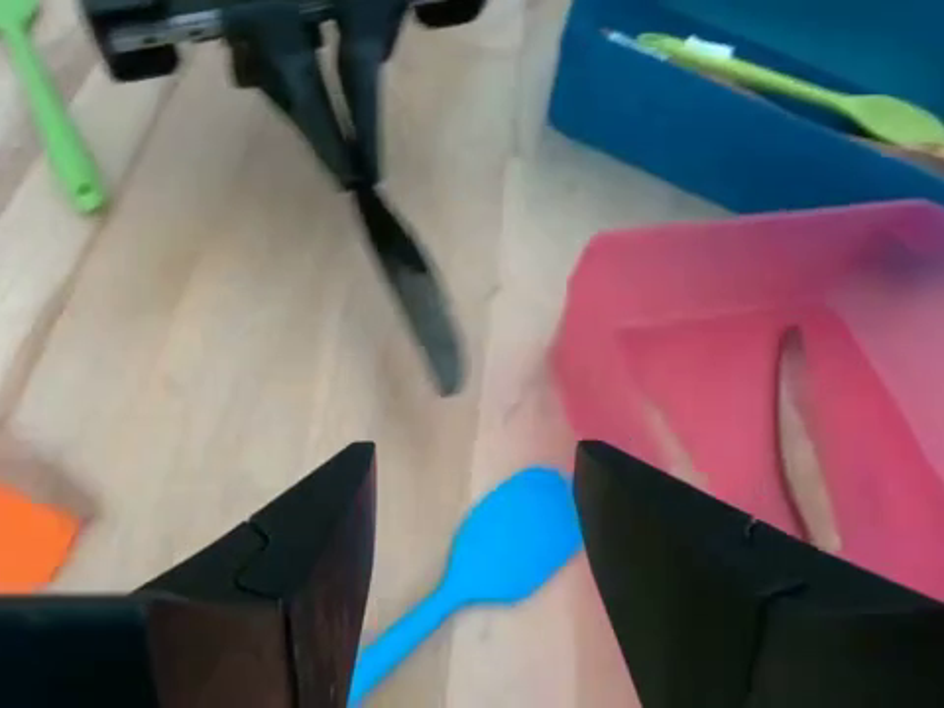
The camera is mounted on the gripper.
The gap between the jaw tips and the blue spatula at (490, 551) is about 15.0 cm.
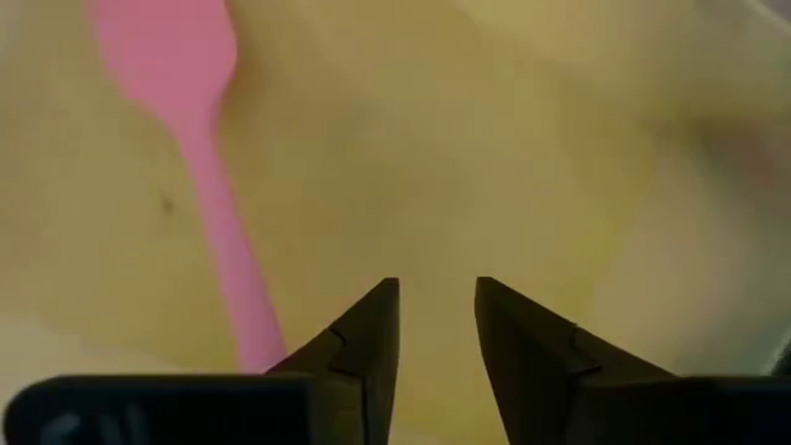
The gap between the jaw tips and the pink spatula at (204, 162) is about 9.6 cm.
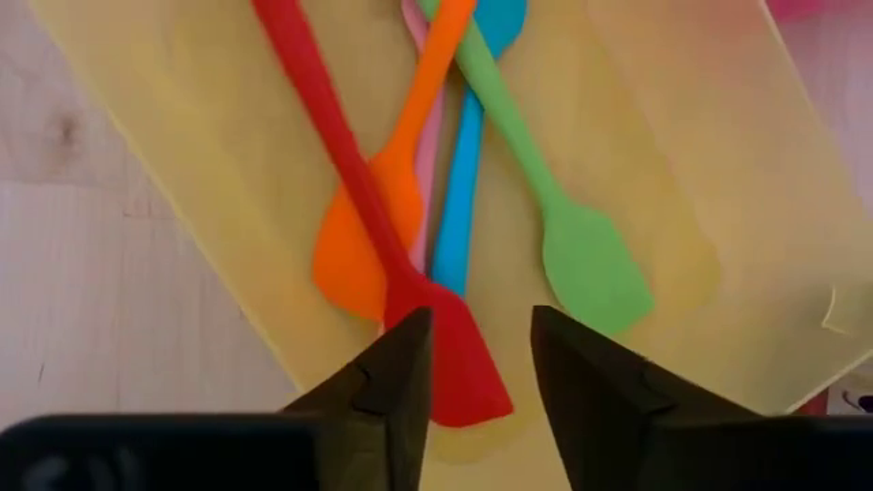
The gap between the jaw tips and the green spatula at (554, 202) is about 10.4 cm.
